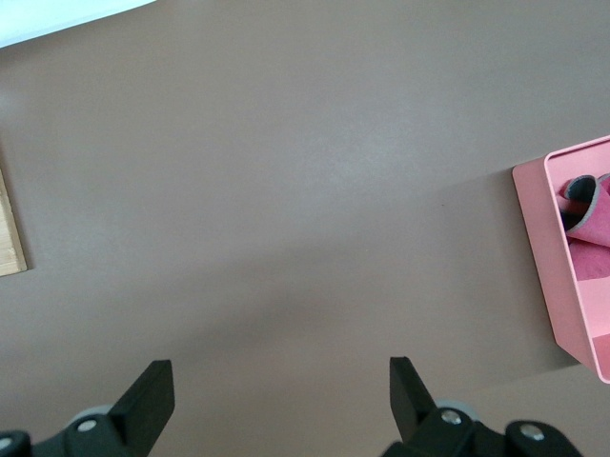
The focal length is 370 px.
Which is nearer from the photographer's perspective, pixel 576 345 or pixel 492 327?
pixel 576 345

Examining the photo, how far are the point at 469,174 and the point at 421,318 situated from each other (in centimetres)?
24.1

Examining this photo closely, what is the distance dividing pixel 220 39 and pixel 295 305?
0.437 meters

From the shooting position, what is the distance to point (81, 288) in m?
0.606

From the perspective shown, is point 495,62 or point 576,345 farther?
point 495,62

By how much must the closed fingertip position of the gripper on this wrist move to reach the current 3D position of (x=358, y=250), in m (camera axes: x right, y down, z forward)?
(0.093, -0.026, 0.426)

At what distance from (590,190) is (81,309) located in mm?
826

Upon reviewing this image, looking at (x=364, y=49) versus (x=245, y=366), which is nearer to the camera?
(x=364, y=49)

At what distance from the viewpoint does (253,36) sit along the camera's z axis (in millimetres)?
571

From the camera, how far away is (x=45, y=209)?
59.9 cm

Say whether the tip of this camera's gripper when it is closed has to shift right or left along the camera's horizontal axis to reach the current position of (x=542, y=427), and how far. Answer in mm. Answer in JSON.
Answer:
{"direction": "right", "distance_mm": 72}

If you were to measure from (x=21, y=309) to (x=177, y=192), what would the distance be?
33.3 cm

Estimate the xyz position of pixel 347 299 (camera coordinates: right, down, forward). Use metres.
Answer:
(0.065, 0.112, 0.595)

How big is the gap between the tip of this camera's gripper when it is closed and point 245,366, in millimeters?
481

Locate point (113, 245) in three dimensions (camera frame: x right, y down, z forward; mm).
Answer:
(-316, 25, 600)

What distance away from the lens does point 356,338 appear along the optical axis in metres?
0.599

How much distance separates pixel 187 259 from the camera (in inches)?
23.55

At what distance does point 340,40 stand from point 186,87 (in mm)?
252

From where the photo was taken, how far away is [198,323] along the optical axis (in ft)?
1.983

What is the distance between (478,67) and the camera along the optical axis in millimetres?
564

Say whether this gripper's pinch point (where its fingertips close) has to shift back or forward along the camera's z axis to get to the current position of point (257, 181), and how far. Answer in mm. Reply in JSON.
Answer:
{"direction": "forward", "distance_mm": 423}

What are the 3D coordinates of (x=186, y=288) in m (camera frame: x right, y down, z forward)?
(-0.198, 0.095, 0.601)

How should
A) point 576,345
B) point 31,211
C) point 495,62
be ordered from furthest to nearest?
point 31,211 > point 495,62 > point 576,345

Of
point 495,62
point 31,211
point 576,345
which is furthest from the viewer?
point 31,211

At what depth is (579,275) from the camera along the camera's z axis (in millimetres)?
549

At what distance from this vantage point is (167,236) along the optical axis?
1.958 ft

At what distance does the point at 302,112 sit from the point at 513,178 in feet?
1.136
